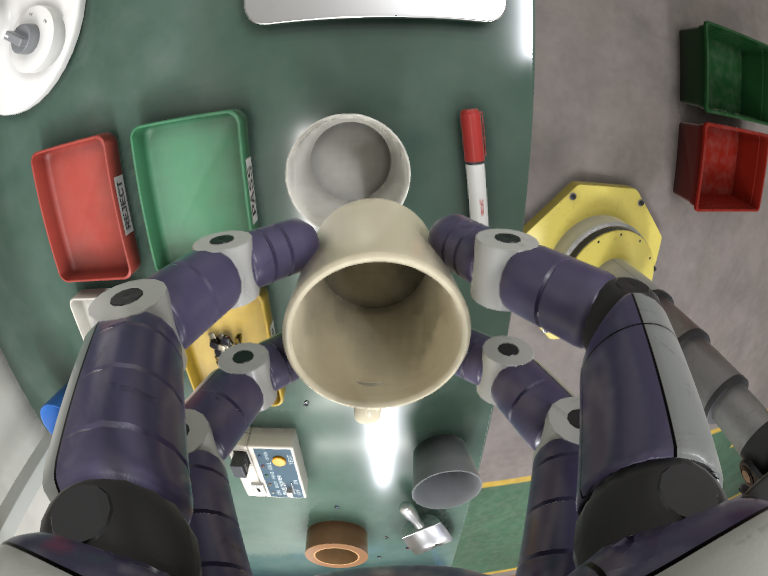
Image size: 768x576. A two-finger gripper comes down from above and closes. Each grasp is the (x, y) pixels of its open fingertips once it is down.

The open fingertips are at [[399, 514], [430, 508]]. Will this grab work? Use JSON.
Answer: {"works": true}

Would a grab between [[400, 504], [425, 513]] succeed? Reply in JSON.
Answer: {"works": false, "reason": "too_narrow"}

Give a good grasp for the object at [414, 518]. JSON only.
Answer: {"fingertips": [[400, 515], [429, 505]]}

